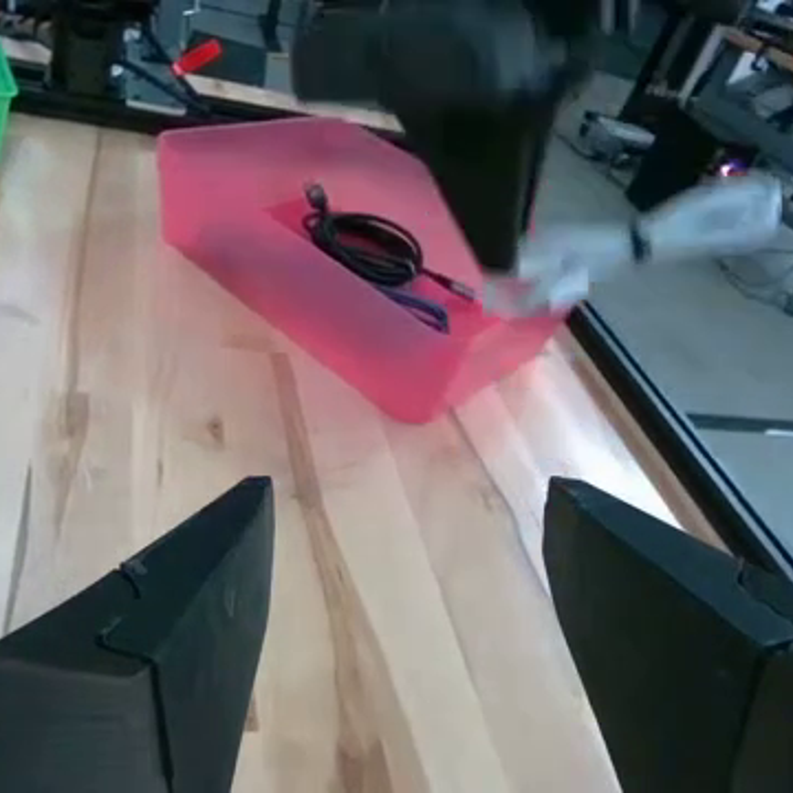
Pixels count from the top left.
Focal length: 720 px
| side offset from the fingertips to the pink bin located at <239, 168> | 9.3 centimetres left |
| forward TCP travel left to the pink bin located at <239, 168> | 42.4 centimetres |
